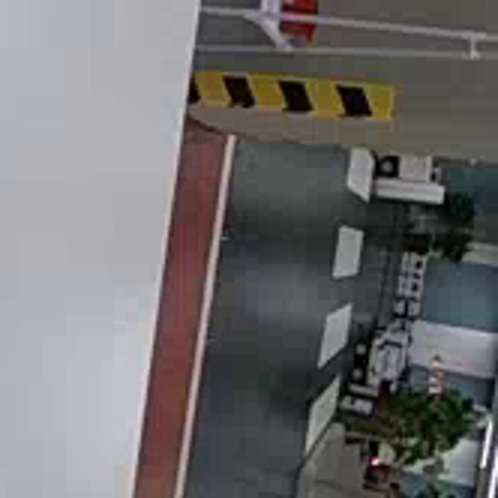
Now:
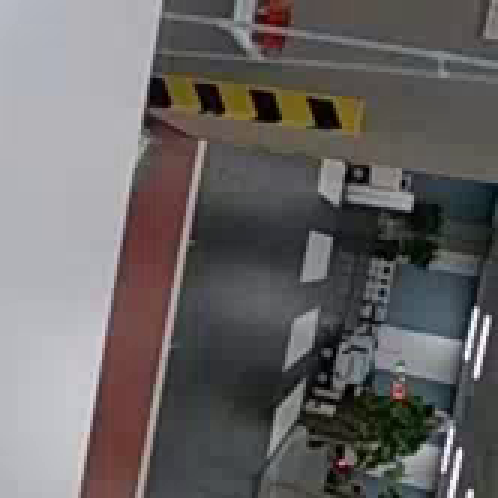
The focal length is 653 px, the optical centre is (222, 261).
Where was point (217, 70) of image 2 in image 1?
[245, 62]
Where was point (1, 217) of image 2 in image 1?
[64, 173]
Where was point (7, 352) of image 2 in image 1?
[71, 307]
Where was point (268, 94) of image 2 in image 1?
[297, 84]
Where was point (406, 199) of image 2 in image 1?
[436, 191]
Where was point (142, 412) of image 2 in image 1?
[180, 408]
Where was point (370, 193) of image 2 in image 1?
[399, 186]
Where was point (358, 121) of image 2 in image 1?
[389, 108]
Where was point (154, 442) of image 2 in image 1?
[192, 438]
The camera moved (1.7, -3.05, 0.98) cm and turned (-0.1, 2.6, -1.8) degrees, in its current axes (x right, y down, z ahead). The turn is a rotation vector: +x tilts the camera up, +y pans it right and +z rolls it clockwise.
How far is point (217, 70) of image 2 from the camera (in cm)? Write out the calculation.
In image 1: (245, 62)
Lens distortion: small
Without the rotation = (245, 62) rotated by (0.1, -2.6, 1.8) degrees = (222, 61)
Shift in y = 61 - 70 = -9 px, too small to triangulate
Estimated depth: about 207.9 cm
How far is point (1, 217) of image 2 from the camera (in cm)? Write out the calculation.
In image 1: (64, 173)
Lens distortion: small
Without the rotation = (64, 173) rotated by (0.1, -2.6, 1.8) degrees = (35, 165)
Shift in y = 165 - 217 = -52 px
Pixels from centre = 165 - 261 = -96 px
Depth = (focal length * move down - pixels from centre * move ahead) / shift = (653 * (-3.05) - (-96) * 0.98) / (-52) = (-1991.65 - (-94.08)) / (-52) = -1897.57 / (-52) = 36.5 cm
